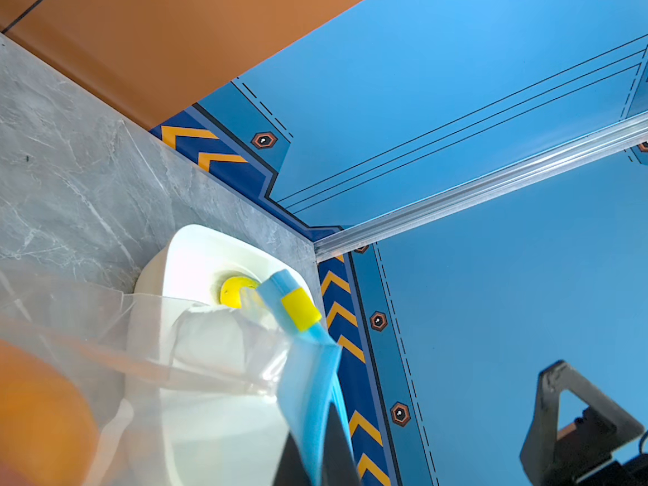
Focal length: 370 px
Input: Can you tell how far point (505,433) is from the camera?
Output: 78.8 cm
Input: is the camera less than 40 cm away from point (619,380)
(yes/no)
Output: no
Input: Which one is closer to the lens, point (312,449) or point (465,277), in this image?
Output: point (312,449)
